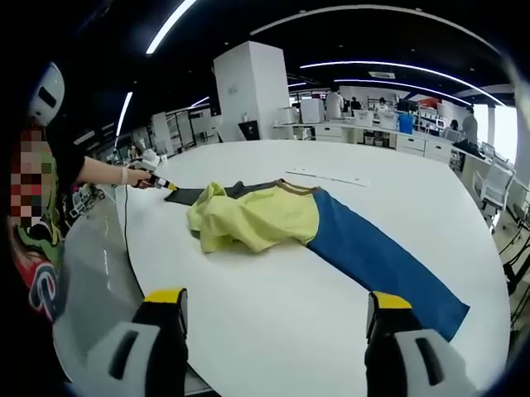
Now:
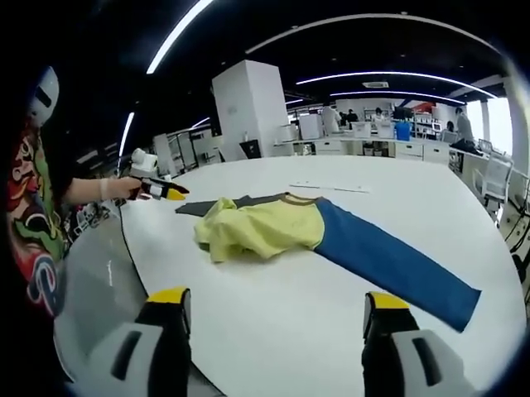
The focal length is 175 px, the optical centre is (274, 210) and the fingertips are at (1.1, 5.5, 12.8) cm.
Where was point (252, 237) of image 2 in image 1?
[244, 230]
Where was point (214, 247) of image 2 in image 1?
[205, 237]
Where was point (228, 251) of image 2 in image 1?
[218, 241]
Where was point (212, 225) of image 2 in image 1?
[203, 214]
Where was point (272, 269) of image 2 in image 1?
[264, 263]
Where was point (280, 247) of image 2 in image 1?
[272, 241]
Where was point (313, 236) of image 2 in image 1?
[307, 231]
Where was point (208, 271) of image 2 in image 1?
[199, 262]
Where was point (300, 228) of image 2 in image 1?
[294, 220]
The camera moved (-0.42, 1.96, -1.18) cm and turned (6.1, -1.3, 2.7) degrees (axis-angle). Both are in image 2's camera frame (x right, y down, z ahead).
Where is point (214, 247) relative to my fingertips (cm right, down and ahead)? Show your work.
Match in image 1: (205, 237)
Lens distortion: small
Corrected for the turn = (205, 237) rotated by (-6.1, 1.3, -2.7) degrees = (210, 259)
Shift in y = 259 - 247 = 12 px
Pixels from centre = 259 - 210 = 49 px
Depth = (focal length * move down - pixels from centre * move ahead) / shift = (175 * 1.96 - 49 * (-1.18)) / 12 = (343 - (-57.82)) / 12 = 400.82 / 12 = 33.4 cm
Right of the camera ~ -12.1 cm
Down from the camera ~ 7.5 cm
From the fingertips = (right, down, depth) - fingertips = (-12.1, 7.5, 33.4) - (1.1, 5.5, 12.8) = (-13.2, 2.0, 20.6) cm
Between the fingers? no
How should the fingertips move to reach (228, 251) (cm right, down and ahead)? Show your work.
Match in image 1: (218, 241)
Lens distortion: small
Corrected for the turn = (218, 241) rotated by (-6.1, 1.3, -2.7) degrees = (223, 263)
Shift in y = 263 - 251 = 12 px
Pixels from centre = 263 - 210 = 53 px
Depth = (focal length * move down - pixels from centre * move ahead) / shift = (175 * 1.96 - 53 * (-1.18)) / 12 = (343 - (-62.54)) / 12 = 405.54 / 12 = 33.8 cm
Right of the camera ~ -9.4 cm
Down from the camera ~ 8.1 cm
From the fingertips = (right, down, depth) - fingertips = (-9.4, 8.1, 33.8) - (1.1, 5.5, 12.8) = (-10.5, 2.6, 21.0) cm
Between the fingers? no
